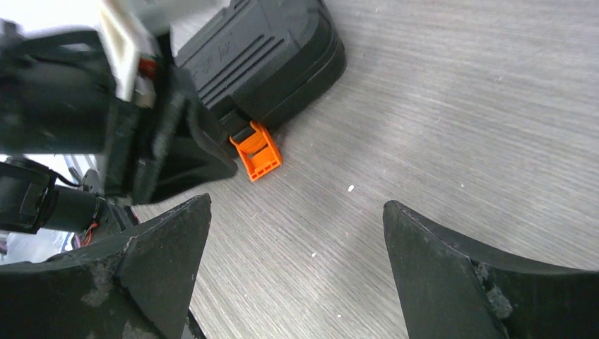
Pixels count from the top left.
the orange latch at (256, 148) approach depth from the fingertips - 133 mm.
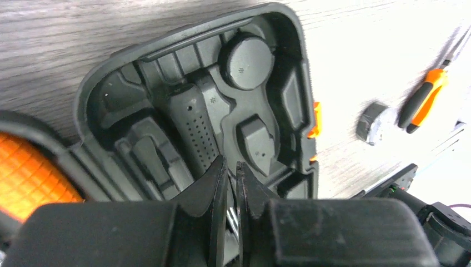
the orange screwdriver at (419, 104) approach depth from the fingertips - 162 mm.
